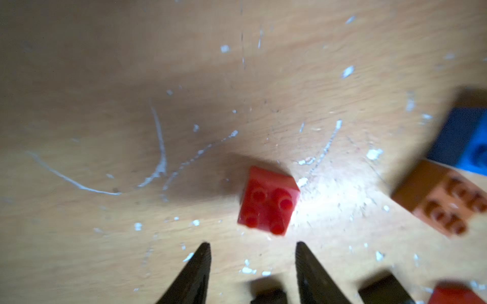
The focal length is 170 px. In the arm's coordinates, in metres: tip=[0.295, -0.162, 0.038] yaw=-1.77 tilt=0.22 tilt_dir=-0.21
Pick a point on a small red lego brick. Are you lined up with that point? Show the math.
Small red lego brick: at (267, 201)
Where the gripper would land: (248, 213)
Gap right in the image: about 0.011 m
Gap up in the image: about 0.021 m
Image right, in the arm's axes = (cos(yaw), sin(yaw)) = (cos(-1.77), sin(-1.77)) = (-0.198, -0.980)
Image up, in the arm's axes = (-sin(yaw), cos(yaw)) = (0.980, -0.198)
Move = gap right * image right + gap up * image up = 0.011 * (-0.198, -0.980) + 0.021 * (0.980, -0.198) = (0.018, -0.015) m
New position = tip + move = (0.295, -0.162) + (0.018, -0.015) = (0.313, -0.177) m
Distance to move = sqrt(0.018^2 + (-0.015)^2) = 0.023 m
Lined up (within 0.02 m)? 0.023 >= 0.02, so no
